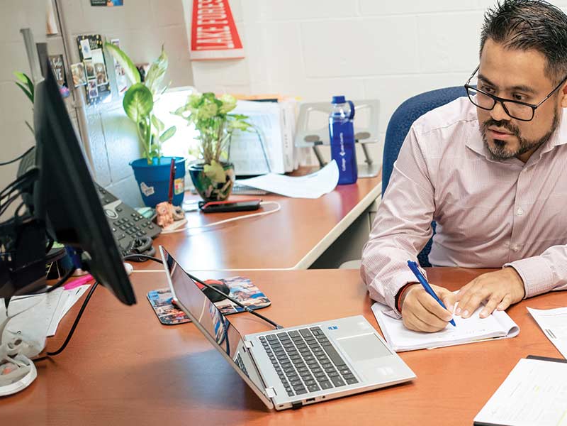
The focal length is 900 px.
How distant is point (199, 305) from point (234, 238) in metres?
0.93

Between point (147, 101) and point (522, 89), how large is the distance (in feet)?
3.90

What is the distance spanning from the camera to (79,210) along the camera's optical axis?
1058 mm

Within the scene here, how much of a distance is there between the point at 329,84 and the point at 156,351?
2.11 metres

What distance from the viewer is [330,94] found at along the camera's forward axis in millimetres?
3445

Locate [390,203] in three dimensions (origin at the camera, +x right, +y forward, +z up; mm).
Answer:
(231, 1947, 21)

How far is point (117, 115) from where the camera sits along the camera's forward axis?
8.68ft

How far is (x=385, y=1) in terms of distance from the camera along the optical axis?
3277mm

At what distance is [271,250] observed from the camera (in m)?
2.07

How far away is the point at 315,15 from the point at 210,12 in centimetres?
41

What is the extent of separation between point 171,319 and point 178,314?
0.03m

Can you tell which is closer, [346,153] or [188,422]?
[188,422]

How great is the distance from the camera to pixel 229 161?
9.55 feet

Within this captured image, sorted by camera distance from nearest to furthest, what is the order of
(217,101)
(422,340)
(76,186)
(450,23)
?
1. (76,186)
2. (422,340)
3. (217,101)
4. (450,23)

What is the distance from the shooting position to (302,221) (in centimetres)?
236

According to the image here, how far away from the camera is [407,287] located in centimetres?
155

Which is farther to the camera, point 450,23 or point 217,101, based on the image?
point 450,23

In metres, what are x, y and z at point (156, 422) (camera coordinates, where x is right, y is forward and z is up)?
(-0.17, 1.22, -0.28)

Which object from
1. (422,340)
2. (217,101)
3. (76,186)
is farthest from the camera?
(217,101)

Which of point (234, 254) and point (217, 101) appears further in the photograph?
point (217, 101)

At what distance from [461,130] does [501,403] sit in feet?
2.90

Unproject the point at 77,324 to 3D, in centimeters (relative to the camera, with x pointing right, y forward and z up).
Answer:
(-36, 160, -20)

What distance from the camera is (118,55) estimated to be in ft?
8.60
